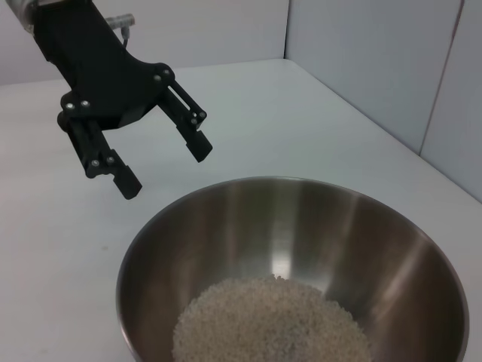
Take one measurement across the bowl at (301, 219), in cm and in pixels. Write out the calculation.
Physical size ≈ 22.1 cm
Edge pixels: (120, 269), (454, 269)
Size in the image = 454 - 120 = 334 px
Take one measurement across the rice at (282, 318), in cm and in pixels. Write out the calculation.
Physical size ≈ 13.6 cm
Edge pixels: (178, 318), (352, 318)
Size in the image = 352 - 178 = 174 px
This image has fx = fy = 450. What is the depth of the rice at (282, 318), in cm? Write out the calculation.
Distance = focal length × physical size / size in the image = 450 × 13.6 / 174 = 35.2 cm
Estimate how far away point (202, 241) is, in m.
0.38
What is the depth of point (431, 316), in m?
0.31
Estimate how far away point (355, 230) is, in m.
0.38
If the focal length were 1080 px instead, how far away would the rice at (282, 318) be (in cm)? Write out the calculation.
Distance = focal length × physical size / size in the image = 1080 × 13.6 / 174 = 84.4 cm
